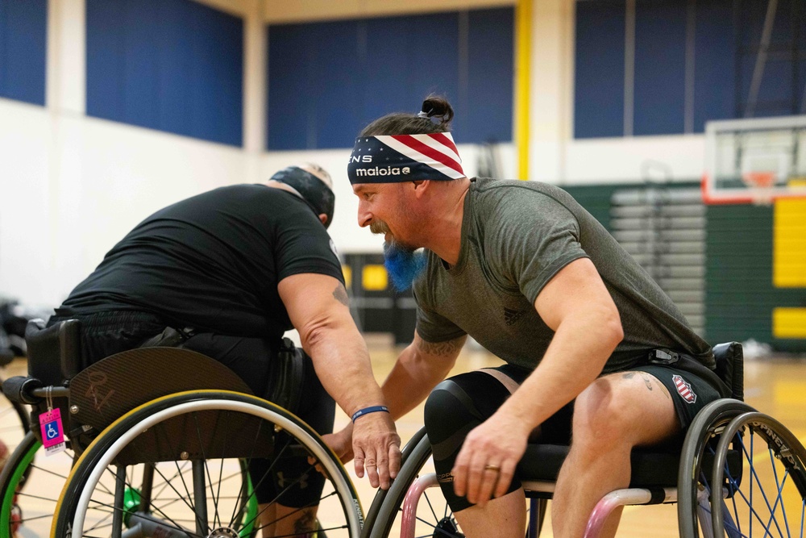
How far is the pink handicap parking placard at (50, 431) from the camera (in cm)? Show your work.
Edge pixels: (48, 410), (55, 453)
Physical span ~ 8.7 cm
Span in pixels = sqrt((55 - 48)**2 + (453 - 410)**2) = 44 px
Focal length ~ 890 px
Depth = focal length * physical span / span in pixels = 890 * 8.7 / 44 = 176.0 cm
